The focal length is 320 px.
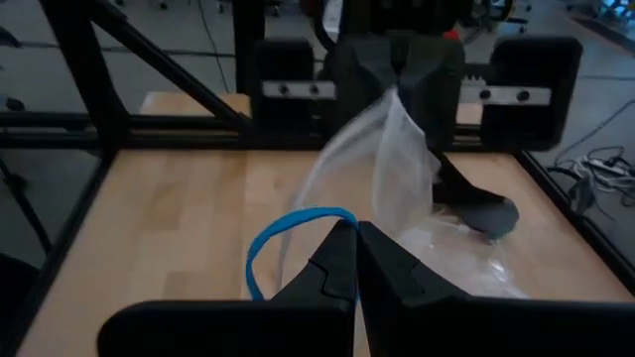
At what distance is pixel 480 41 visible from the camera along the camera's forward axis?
3250 mm

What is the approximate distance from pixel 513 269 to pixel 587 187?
0.225 meters

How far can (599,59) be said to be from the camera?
10.417 feet

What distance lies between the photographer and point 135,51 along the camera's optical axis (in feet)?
1.394

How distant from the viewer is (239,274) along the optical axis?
388mm

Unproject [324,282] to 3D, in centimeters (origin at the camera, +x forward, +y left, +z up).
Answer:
(6.5, -0.1, -2.1)

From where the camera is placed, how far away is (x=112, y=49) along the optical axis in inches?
90.00

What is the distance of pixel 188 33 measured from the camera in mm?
2682

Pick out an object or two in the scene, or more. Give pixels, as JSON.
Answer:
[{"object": "clear plastic bag", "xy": [382, 170]}, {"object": "blue rubber band", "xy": [283, 227]}]

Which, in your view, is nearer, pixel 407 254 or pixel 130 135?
pixel 407 254

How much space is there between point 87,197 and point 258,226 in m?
0.241

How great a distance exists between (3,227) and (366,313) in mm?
1477

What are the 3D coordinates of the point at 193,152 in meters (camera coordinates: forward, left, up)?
(0.537, 0.210, 0.046)

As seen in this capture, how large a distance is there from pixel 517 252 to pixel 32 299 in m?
0.601

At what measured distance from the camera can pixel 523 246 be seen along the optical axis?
1.545ft

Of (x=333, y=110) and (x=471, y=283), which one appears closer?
(x=333, y=110)

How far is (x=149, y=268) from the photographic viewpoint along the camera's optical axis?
38.0 cm

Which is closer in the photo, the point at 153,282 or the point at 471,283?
the point at 153,282
